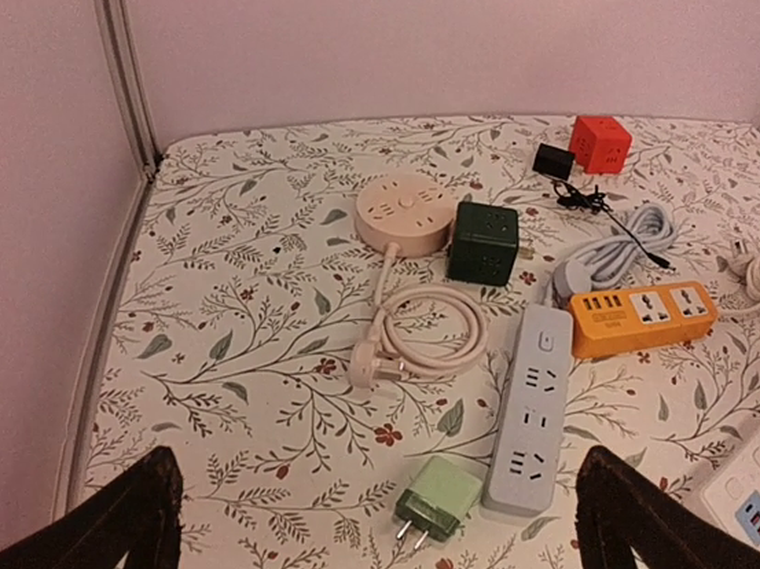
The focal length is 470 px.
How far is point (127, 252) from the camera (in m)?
0.500
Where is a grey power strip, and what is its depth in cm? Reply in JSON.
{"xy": [521, 480], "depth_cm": 26.6}
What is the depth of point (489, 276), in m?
0.415
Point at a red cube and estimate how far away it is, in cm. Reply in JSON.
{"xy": [599, 140], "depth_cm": 53.7}
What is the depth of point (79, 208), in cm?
42.4
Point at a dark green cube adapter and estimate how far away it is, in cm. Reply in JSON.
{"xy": [484, 248], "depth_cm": 39.6}
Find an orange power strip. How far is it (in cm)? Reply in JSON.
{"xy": [624, 319], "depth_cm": 35.8}
